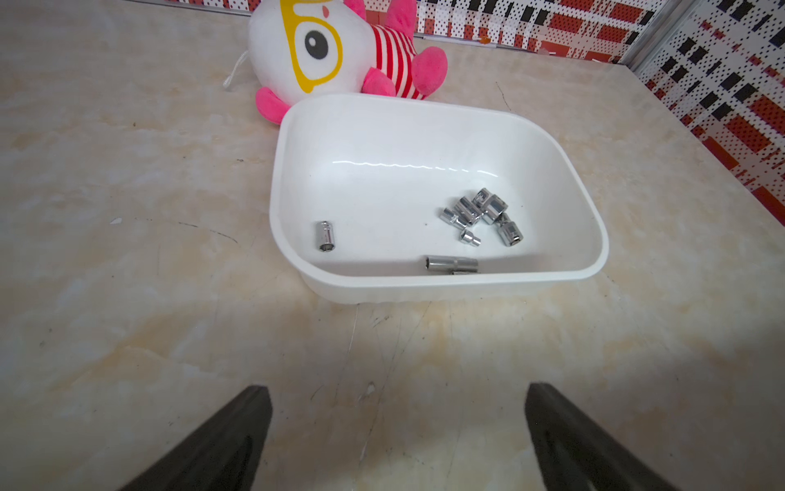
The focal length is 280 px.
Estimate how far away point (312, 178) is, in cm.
25.6
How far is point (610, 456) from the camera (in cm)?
6.2
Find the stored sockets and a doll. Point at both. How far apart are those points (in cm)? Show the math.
Stored sockets: pixel (484, 214), depth ≈ 27.3 cm
Doll: pixel (322, 46), depth ≈ 24.8 cm
Gap in the image plane ≈ 20.8 cm
Depth gap = 27.3 - 24.8 = 2.5 cm
Straight-line distance = √(gap in the image plane² + depth gap²) = √(20.8² + 2.5²) = 20.9 cm
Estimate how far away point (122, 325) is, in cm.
17.7
